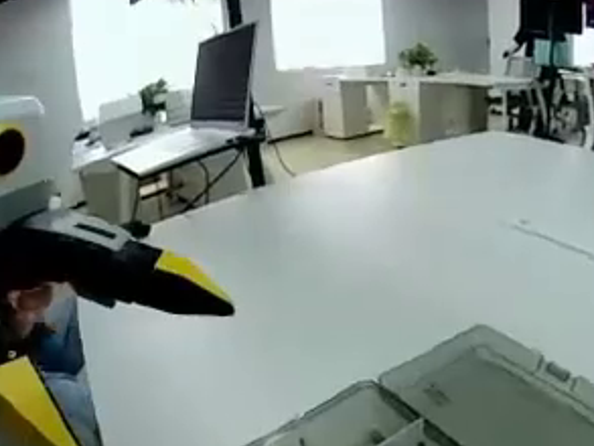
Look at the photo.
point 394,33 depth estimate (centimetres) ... 528
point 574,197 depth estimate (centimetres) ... 65
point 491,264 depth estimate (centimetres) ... 47
